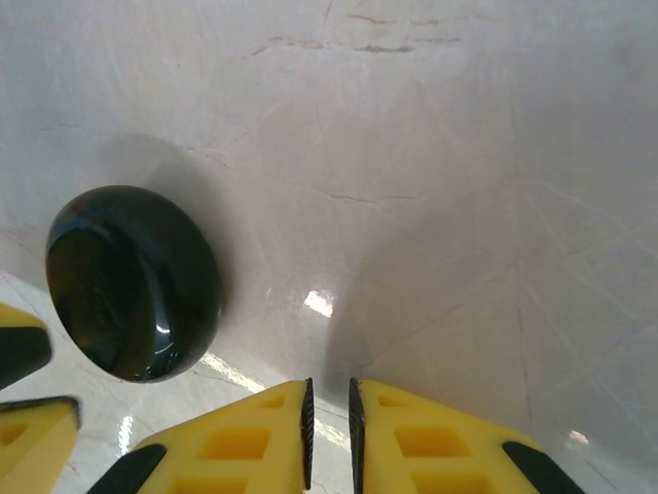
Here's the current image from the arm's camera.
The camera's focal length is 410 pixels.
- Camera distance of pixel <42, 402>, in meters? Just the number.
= 0.094
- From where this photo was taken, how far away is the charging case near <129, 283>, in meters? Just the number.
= 0.086
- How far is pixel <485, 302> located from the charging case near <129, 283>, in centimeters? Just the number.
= 7.3
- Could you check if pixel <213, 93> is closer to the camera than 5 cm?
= No.
